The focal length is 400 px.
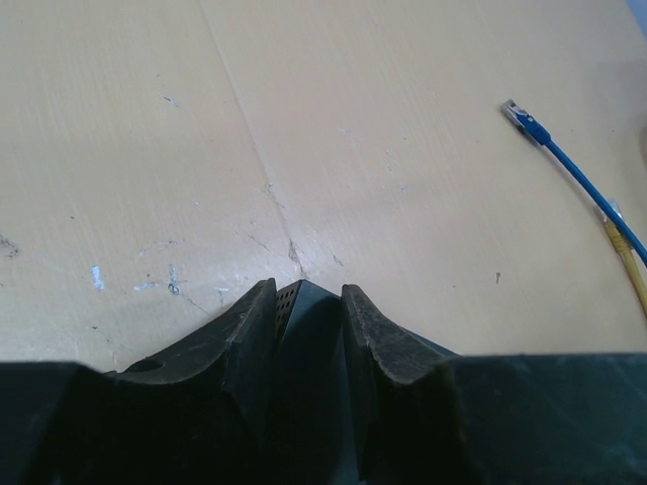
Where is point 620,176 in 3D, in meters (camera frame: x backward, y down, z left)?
(-0.367, -0.067, -0.275)

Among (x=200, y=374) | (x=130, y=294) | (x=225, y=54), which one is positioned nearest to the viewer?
(x=200, y=374)

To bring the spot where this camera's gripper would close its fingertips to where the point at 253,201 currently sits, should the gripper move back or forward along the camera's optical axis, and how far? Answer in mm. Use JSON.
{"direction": "forward", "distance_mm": 26}

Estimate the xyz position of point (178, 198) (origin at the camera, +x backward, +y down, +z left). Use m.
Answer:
(-0.159, -0.020, 0.060)

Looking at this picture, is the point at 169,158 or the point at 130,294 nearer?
the point at 130,294

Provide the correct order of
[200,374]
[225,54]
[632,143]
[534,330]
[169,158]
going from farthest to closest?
[632,143]
[534,330]
[225,54]
[169,158]
[200,374]

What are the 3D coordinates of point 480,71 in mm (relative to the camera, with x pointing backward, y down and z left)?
(-300, -136, -118)

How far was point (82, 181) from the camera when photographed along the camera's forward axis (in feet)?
0.471

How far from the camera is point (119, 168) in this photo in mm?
151

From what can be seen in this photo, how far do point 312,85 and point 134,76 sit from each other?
0.088 metres

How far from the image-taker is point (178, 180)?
16.1 centimetres

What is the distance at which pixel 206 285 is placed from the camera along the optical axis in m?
0.155

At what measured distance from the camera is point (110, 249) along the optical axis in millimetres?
142

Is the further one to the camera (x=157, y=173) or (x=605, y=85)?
(x=605, y=85)

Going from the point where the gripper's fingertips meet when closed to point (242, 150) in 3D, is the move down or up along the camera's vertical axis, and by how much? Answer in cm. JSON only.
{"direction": "up", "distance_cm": 6.1}

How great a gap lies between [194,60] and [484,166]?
0.627ft

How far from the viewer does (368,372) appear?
0.068 metres

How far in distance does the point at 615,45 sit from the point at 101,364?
604 mm

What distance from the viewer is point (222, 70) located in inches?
7.37

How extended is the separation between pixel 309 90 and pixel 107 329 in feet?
0.494

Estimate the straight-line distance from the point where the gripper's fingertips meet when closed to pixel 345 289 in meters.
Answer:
0.018

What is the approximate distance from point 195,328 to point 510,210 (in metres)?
0.216

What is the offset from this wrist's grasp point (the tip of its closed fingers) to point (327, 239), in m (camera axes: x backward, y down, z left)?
(-0.038, -0.020, -0.006)

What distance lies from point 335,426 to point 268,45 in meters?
0.184

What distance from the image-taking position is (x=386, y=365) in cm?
7.2

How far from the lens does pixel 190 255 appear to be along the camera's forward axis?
0.155 meters

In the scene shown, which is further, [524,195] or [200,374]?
[524,195]
